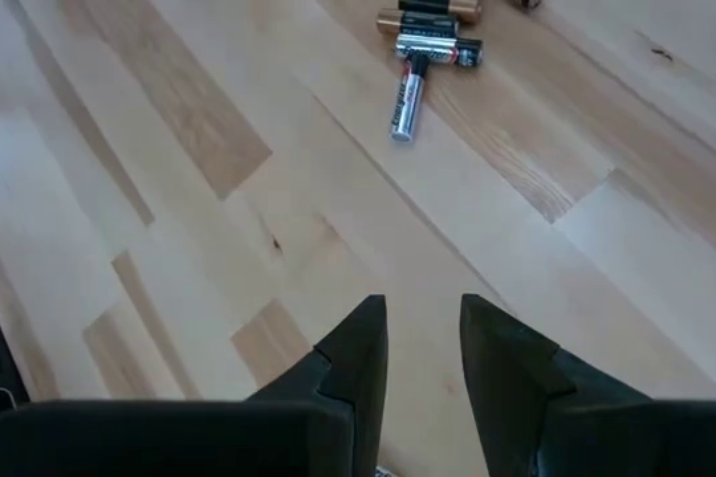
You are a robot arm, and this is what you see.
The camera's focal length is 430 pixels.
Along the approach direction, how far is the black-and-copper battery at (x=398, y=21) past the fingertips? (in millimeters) Approximately 187 millimeters
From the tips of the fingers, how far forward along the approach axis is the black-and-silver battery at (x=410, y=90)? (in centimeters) Approximately 15.9 centimeters
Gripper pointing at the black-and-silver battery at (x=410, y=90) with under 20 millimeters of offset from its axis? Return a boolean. False
